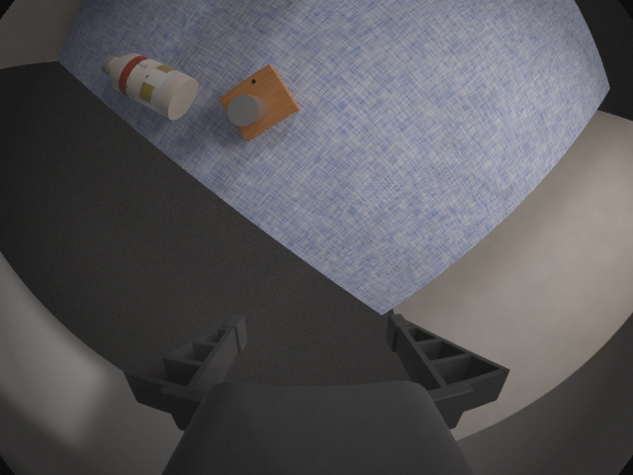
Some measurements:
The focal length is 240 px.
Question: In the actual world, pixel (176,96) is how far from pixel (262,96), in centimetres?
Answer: 11 cm.

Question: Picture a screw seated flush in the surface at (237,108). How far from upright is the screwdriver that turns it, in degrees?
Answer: 0 deg.

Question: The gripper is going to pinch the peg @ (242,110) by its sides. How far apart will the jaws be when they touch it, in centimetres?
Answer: 3 cm.

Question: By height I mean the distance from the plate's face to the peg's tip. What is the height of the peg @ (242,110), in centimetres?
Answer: 4 cm.

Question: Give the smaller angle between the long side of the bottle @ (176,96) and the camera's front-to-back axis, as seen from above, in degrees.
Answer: 57 deg.

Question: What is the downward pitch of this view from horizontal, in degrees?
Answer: 59 deg.

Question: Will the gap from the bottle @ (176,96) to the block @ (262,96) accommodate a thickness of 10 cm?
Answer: Nope.

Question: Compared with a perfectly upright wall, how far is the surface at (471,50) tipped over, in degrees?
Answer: 90 deg.

